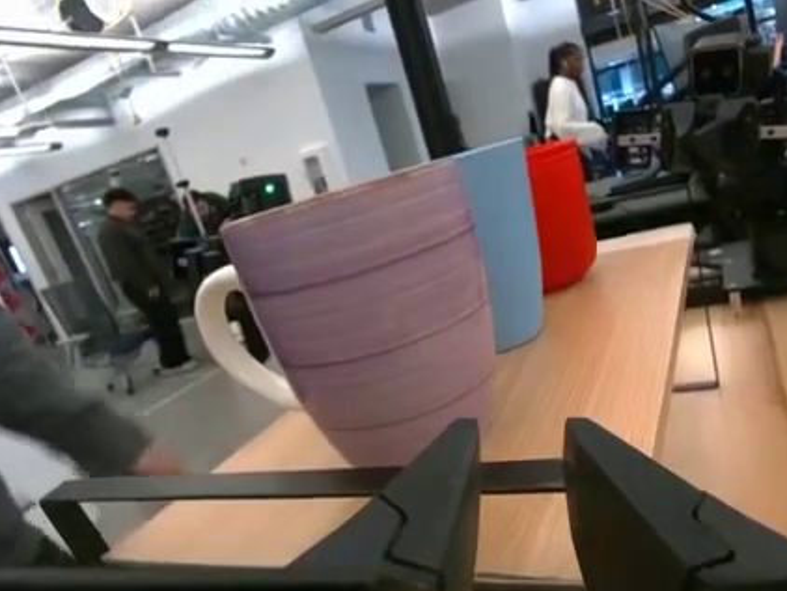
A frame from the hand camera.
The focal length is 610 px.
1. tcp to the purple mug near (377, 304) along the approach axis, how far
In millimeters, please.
83 mm
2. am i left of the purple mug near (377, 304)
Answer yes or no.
No
